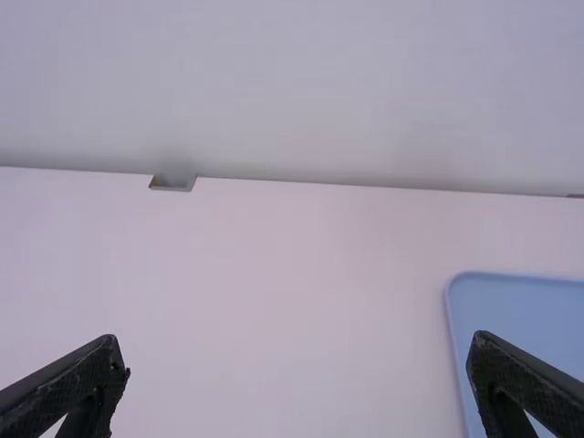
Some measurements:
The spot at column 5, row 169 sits 54.6 cm from the camera.
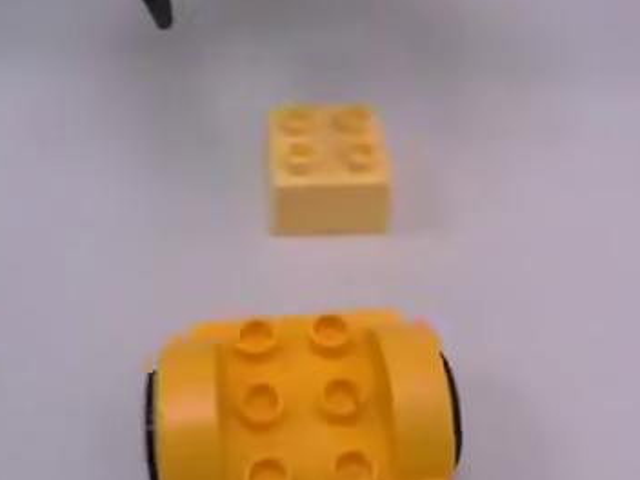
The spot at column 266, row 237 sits 20.1 cm from the camera.
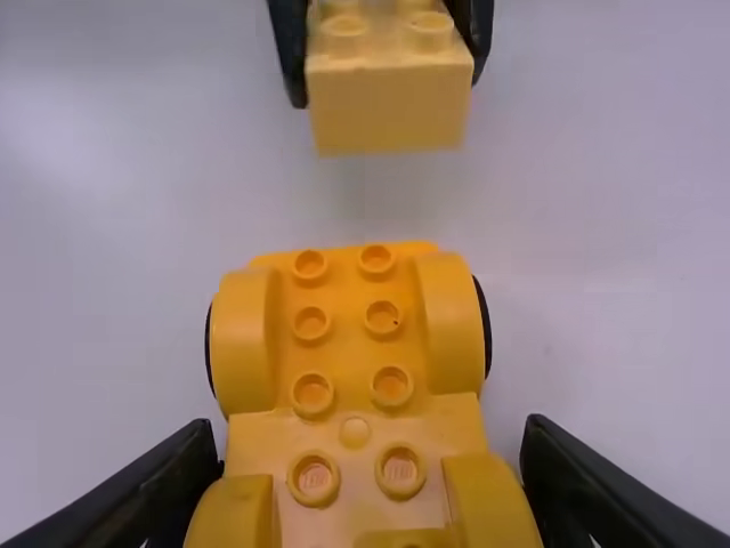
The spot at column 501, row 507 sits 7.2 cm from the camera.
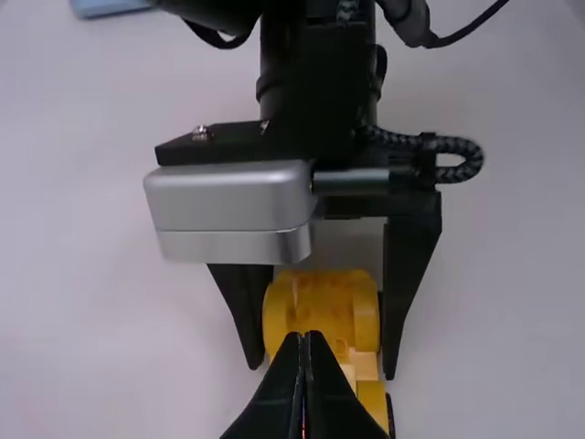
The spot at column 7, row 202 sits 28.1 cm from the camera.
